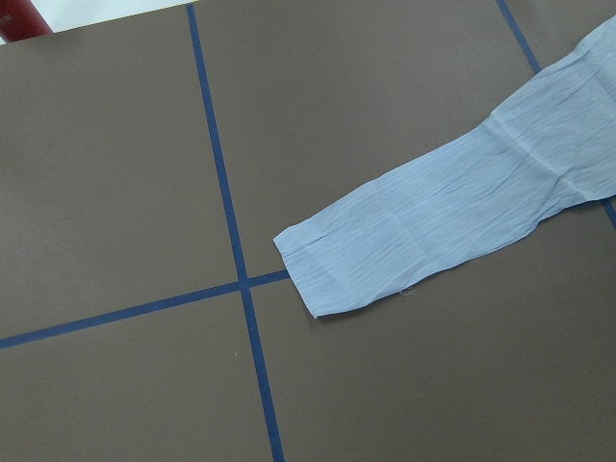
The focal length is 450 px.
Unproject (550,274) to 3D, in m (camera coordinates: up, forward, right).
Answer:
(-0.042, 0.460, 0.248)

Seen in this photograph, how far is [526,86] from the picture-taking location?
0.537 m

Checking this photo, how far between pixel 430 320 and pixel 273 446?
7.59 inches

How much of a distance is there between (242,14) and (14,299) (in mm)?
440

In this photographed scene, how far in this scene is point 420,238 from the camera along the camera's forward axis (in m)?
0.476

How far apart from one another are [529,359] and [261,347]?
26.1 cm

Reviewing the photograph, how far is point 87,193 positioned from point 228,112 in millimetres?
188

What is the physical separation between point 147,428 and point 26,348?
6.03 inches

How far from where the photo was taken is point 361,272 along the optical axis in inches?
18.33

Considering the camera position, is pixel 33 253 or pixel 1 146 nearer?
pixel 33 253

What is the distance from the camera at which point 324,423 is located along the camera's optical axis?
16.53 inches

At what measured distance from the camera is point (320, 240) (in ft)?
1.577

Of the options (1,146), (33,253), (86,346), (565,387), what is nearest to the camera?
(565,387)

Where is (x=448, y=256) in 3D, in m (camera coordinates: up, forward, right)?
(-0.024, 0.468, 0.146)

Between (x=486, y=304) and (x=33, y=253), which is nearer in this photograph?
(x=486, y=304)

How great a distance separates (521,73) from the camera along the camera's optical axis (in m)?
0.546

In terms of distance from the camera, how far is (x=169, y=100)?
0.550 meters

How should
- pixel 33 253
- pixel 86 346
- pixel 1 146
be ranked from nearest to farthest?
1. pixel 86 346
2. pixel 33 253
3. pixel 1 146

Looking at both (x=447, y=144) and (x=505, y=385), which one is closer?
(x=505, y=385)

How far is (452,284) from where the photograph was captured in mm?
460

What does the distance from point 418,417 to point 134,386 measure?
0.900 ft

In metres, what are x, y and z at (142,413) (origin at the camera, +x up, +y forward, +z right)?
(-0.172, 0.428, -0.158)

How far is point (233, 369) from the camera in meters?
0.439
